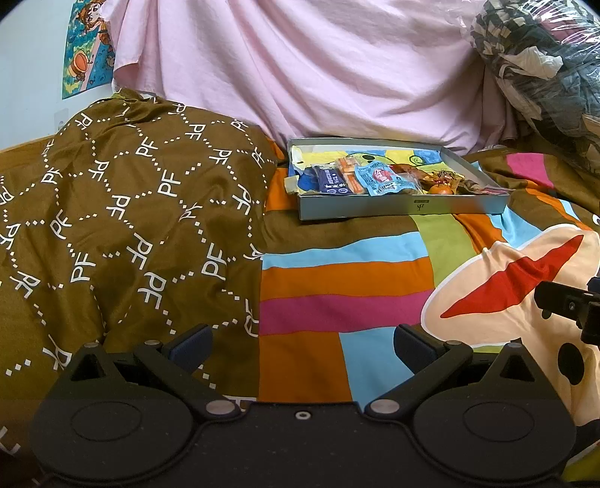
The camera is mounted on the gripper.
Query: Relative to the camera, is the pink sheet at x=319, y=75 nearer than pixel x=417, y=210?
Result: No.
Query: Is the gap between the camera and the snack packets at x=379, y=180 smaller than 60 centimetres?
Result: Yes.
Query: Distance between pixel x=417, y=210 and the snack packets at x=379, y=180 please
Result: Roughly 7 centimetres.
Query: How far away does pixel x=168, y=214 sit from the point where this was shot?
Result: Roughly 30 centimetres.
